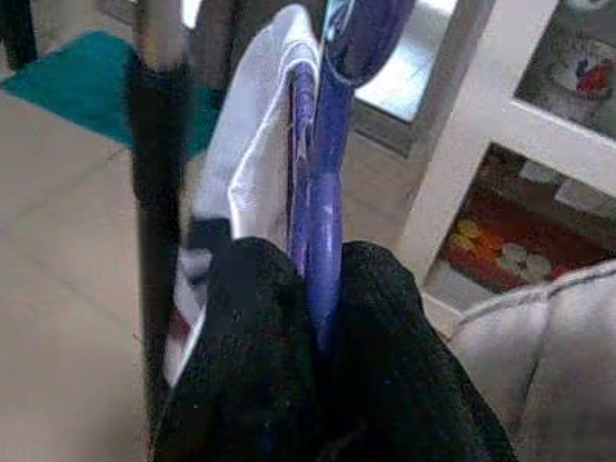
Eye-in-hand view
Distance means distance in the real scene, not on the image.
**Report the point-to-point distance between the spot at pixel (174, 137) and the spot at pixel (564, 191).**
67.3 cm

**Need to know the nearer one: the spot at pixel (318, 279) or the spot at pixel (564, 191).**
The spot at pixel (318, 279)

**Work out whether the spot at pixel (174, 137) or the spot at pixel (336, 80) is the more distant one.**
The spot at pixel (174, 137)

**Would you say the spot at pixel (347, 350) or the spot at pixel (492, 220) is farther from the camera?**
The spot at pixel (492, 220)

**What's the depth of the spot at pixel (393, 339) in this frame?**
6.9 cm

